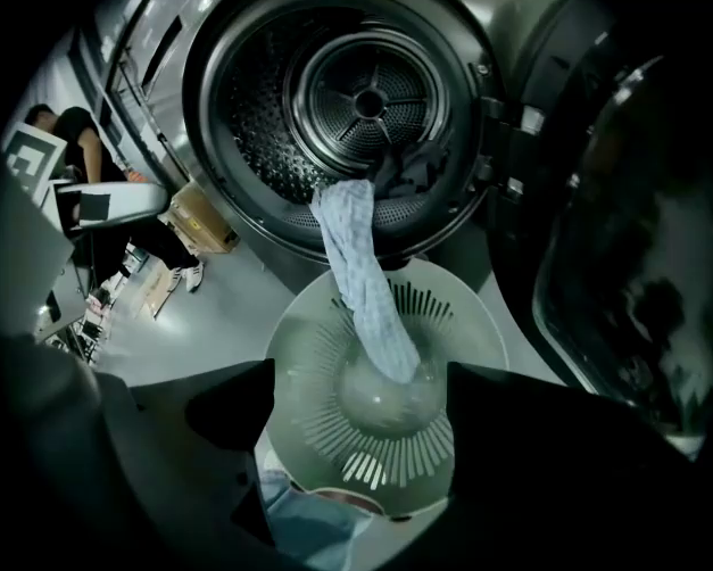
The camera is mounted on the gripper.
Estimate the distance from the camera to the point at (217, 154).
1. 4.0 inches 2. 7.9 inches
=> 2.
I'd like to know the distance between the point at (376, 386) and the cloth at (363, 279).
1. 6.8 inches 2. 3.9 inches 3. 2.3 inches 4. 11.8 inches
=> 4.
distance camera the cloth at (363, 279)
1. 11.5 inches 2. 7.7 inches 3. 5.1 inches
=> 1.
